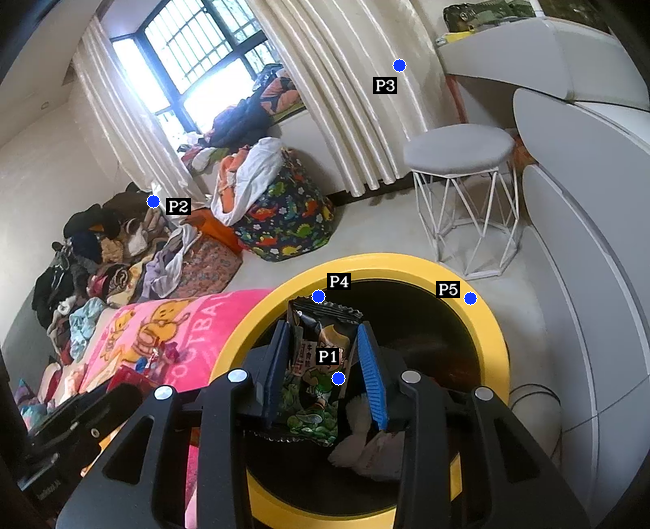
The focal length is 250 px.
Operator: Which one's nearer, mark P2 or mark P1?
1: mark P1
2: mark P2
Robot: 1
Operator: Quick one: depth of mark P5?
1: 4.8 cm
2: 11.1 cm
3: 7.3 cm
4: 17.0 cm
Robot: 4
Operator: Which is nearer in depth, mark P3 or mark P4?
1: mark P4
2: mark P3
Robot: 1
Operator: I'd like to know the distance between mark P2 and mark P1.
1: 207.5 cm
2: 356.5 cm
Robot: 1
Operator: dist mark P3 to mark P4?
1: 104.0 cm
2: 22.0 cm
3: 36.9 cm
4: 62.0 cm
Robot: 1
